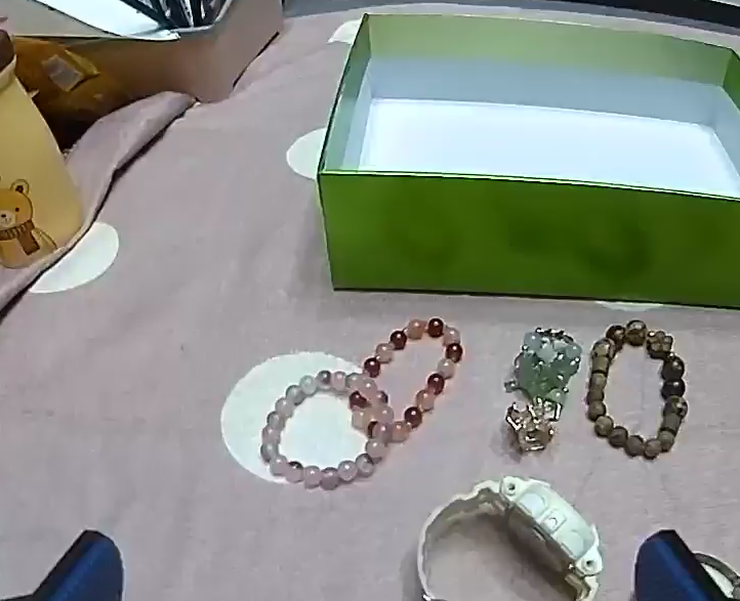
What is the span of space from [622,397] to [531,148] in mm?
201

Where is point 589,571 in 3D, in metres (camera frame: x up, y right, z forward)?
(-0.090, 0.074, 0.189)

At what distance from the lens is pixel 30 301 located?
33.5 centimetres

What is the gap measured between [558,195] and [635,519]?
14.4 centimetres

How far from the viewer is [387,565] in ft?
0.74

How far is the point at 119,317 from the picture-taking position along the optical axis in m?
0.32

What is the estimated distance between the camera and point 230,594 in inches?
8.60

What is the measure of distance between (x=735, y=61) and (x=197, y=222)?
393 millimetres

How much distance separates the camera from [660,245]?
0.28 meters

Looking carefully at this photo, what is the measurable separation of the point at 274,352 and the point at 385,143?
18.5 centimetres

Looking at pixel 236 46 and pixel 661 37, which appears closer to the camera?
pixel 661 37

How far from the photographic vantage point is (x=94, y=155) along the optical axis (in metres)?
0.41

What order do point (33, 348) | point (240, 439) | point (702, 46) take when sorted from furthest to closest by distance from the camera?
1. point (702, 46)
2. point (33, 348)
3. point (240, 439)

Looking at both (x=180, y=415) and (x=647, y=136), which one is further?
(x=647, y=136)

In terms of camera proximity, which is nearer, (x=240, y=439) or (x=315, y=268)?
(x=240, y=439)

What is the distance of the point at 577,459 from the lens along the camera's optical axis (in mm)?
253

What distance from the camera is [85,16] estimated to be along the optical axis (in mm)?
389

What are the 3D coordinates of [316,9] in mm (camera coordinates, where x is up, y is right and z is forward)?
(888, -163, 1770)

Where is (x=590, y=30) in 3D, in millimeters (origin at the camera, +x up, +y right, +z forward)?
(195, 155, 400)

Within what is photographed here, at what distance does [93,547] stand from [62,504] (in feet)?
0.59

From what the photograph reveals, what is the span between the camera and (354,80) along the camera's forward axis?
37.1 cm

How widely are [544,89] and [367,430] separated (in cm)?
30.3

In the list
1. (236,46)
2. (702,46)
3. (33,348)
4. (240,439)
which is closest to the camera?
(240,439)
